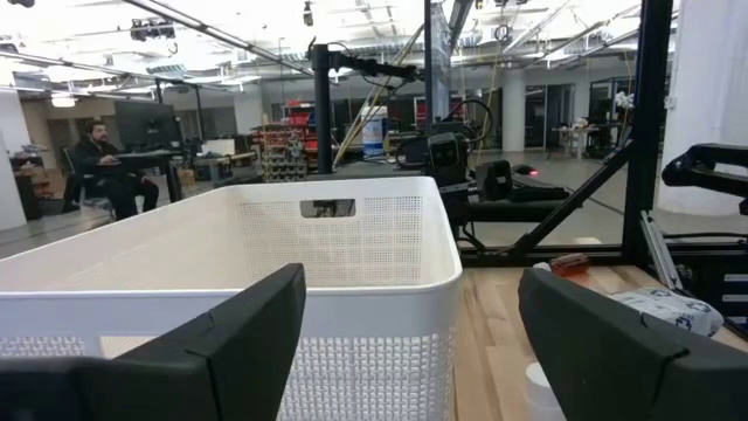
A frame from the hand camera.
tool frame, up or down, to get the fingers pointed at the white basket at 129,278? Down.
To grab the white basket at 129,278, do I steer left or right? Left.
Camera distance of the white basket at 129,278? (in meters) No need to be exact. 0.33m.
